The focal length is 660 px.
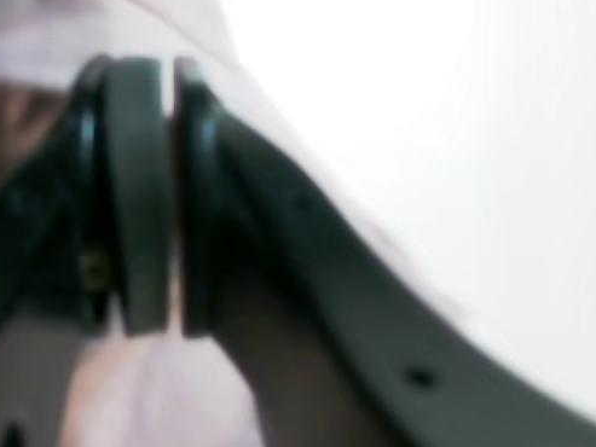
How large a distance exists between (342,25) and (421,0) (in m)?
0.035

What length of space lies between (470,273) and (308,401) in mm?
208

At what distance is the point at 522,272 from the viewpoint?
0.280 m

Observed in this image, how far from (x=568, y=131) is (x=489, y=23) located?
0.054m

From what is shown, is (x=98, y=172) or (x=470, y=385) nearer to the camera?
(x=470, y=385)

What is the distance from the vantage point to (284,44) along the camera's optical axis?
24.6 centimetres

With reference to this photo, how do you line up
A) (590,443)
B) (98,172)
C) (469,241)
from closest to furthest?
(590,443) → (98,172) → (469,241)

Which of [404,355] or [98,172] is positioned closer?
[404,355]

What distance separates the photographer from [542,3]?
28.6 cm

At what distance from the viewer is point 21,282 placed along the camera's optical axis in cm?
6.8

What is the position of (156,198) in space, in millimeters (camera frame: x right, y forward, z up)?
(-20, 93, 3)

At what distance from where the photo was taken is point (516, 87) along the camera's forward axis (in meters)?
0.280

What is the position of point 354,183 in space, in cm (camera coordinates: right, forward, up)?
(1.9, 25.5, 1.6)

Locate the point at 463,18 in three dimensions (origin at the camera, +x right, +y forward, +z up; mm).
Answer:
(64, 273, 82)

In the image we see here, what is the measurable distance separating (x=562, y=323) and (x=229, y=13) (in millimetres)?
174

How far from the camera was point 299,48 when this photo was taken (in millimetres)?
249

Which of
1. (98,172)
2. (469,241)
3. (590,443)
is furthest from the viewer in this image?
(469,241)

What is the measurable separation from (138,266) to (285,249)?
1.12 inches

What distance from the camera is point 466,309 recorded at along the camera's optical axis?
27.1 cm

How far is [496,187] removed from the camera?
27.6 cm

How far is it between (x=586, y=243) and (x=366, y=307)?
24.3cm

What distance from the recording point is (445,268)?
0.269 meters
